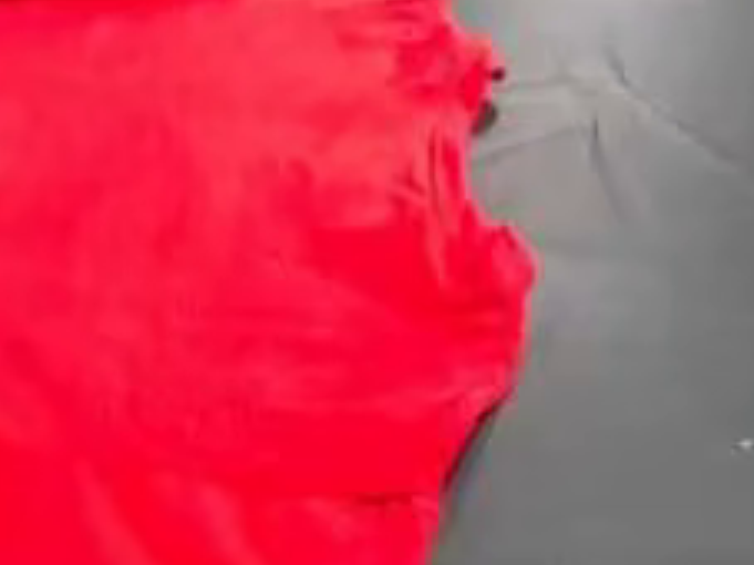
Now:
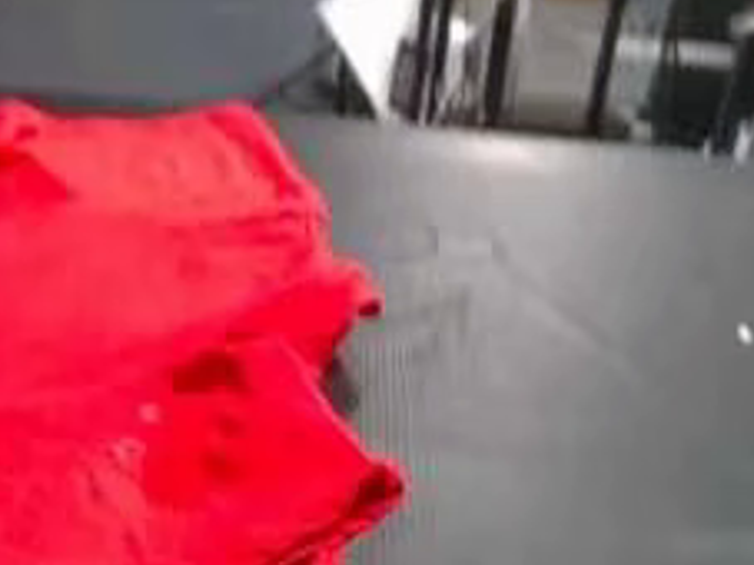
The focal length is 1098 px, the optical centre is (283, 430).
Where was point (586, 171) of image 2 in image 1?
out of view
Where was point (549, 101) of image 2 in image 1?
out of view
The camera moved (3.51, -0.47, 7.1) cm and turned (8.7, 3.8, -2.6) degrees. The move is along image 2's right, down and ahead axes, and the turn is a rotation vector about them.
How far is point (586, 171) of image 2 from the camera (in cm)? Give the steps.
Match in image 1: out of view, so can't triangulate
Estimated depth ~ 56.5 cm
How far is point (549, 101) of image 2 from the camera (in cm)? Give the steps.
Match in image 1: out of view, so can't triangulate
Estimated depth ~ 367.3 cm
